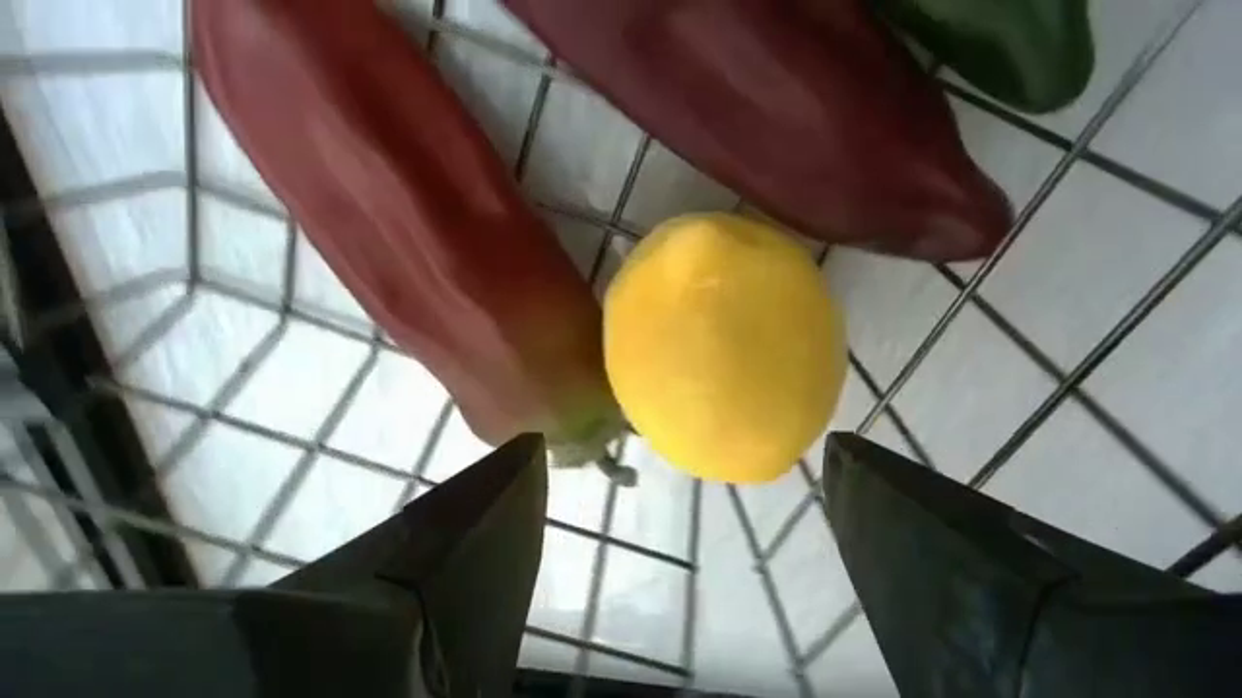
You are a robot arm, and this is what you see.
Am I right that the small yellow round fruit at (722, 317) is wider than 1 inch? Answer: yep
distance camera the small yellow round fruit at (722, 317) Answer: approximately 123 millimetres
